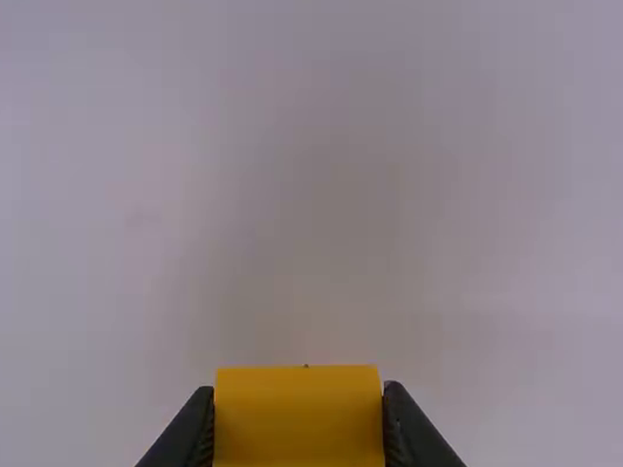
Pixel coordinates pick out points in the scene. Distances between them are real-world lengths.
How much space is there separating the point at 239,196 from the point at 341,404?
2.60 inches

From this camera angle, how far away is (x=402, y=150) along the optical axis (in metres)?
0.130

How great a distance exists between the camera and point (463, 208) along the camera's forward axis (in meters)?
0.134

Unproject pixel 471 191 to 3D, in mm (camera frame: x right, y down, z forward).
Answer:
(46, -12, 134)

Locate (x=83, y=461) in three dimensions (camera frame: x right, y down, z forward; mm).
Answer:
(-72, 72, 139)

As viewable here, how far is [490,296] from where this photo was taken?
0.139m

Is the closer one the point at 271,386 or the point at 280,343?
the point at 271,386

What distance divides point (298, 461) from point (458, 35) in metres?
0.113

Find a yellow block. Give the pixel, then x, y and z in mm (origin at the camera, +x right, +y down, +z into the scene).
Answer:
(299,435), at (-2, 37, 84)

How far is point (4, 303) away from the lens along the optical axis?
0.129 meters

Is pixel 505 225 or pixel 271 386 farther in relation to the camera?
pixel 505 225

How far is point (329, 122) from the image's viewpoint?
128mm

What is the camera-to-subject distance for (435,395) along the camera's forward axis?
144mm

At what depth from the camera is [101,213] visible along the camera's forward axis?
127 millimetres

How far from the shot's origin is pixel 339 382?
0.089 metres

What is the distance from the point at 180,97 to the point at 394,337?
92mm

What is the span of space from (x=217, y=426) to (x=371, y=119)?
8.8 centimetres

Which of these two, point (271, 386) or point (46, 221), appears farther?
point (46, 221)
